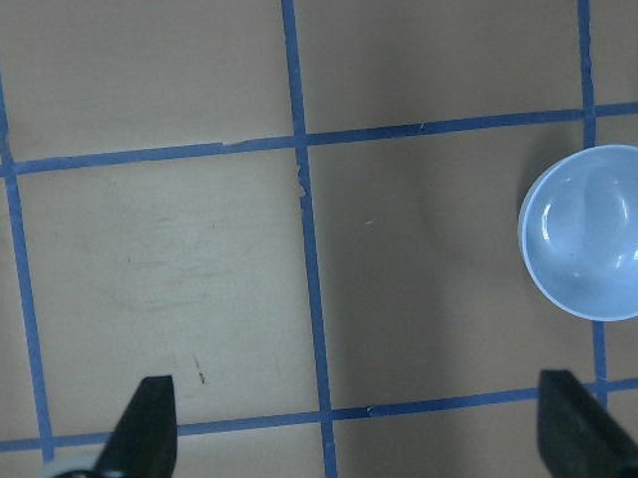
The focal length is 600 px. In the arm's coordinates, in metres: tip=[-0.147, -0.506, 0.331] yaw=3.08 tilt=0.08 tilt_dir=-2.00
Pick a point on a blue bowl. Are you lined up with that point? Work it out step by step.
Blue bowl: pixel (598, 253)
Where the gripper would land: (313, 223)
Offset right in the picture ≈ 0.238 m
Offset up in the picture ≈ -0.030 m
Picture right, in the arm's axes = (cos(yaw), sin(yaw)) = (cos(3.08), sin(3.08)) = (-0.998, 0.062)
Picture up, in the arm's axes = (-sin(yaw), cos(yaw)) = (-0.062, -0.998)
Move = offset right × picture right + offset up × picture up = 0.238 × (-0.998, 0.062) + (-0.030) × (-0.062, -0.998) = (-0.236, 0.045) m
New position = tip + move = (-0.147, -0.506) + (-0.236, 0.045) = (-0.383, -0.461) m
Distance to move = √((-0.236)² + 0.045²) = 0.240 m
Lined up (within 0.02 m)? 0.240 ≥ 0.02, so no
